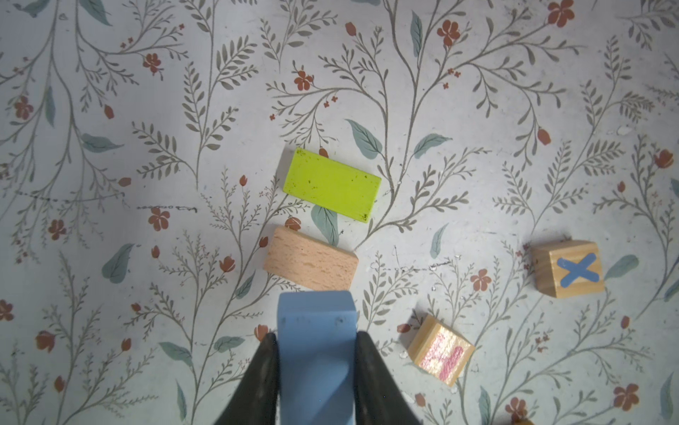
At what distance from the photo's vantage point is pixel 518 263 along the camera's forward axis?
16.7 centimetres

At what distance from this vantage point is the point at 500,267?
168mm

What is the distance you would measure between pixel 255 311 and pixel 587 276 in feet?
0.73

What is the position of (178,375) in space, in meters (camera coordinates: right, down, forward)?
(-0.106, 0.116, 0.179)

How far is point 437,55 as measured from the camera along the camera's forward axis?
6.61 inches

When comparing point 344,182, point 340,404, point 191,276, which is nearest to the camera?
point 340,404

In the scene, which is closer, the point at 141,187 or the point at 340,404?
the point at 340,404

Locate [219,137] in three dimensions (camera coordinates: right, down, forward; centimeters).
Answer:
(-7.4, -5.0, 17.6)

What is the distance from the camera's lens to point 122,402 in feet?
0.60

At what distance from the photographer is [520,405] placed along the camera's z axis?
0.551ft

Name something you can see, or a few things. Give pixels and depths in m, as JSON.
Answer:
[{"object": "blue wooden block", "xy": [315, 323], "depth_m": 0.084}]

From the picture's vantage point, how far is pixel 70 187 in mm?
182

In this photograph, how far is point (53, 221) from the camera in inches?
7.20

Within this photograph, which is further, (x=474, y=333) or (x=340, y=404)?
(x=474, y=333)

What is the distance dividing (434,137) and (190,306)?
212 mm

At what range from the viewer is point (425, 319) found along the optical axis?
0.17m

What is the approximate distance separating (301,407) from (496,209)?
0.551 feet

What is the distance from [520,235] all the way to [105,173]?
0.31m
